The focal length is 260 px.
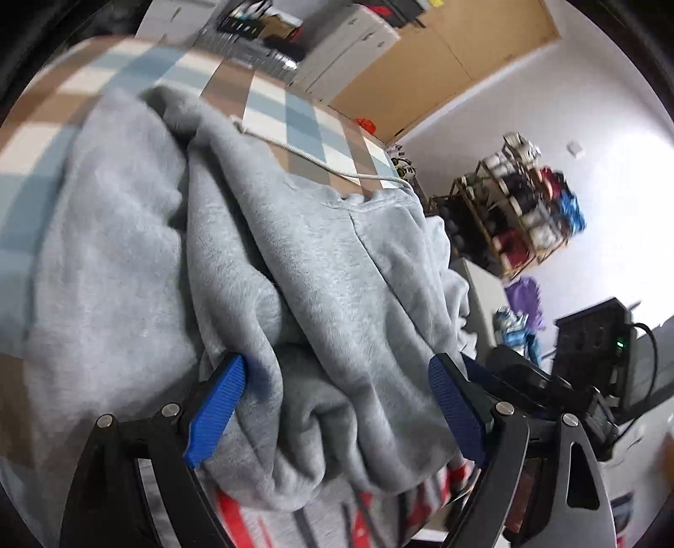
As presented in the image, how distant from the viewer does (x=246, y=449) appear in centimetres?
9.3

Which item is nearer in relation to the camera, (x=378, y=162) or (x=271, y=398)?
(x=271, y=398)

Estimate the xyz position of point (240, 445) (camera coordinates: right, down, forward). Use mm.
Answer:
(-43, 68, 93)

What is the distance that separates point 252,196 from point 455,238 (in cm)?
135.4

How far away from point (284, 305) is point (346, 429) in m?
0.07

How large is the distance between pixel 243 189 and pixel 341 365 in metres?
0.10

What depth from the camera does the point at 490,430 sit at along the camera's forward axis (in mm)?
61

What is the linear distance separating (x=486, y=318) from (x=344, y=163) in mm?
354

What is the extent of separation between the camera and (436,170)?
153.4cm

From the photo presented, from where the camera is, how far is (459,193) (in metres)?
1.30

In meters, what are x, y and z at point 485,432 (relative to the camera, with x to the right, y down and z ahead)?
(0.044, 0.043, 0.061)

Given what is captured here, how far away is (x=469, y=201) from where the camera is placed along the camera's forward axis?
117.3cm

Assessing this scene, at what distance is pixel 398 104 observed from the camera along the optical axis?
1497mm

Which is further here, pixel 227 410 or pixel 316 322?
pixel 316 322

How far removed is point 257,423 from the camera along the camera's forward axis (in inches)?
3.95

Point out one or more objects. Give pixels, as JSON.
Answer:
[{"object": "grey hoodie", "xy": [320, 270]}]

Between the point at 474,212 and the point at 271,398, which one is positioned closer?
the point at 271,398

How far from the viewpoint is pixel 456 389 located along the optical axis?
82 millimetres
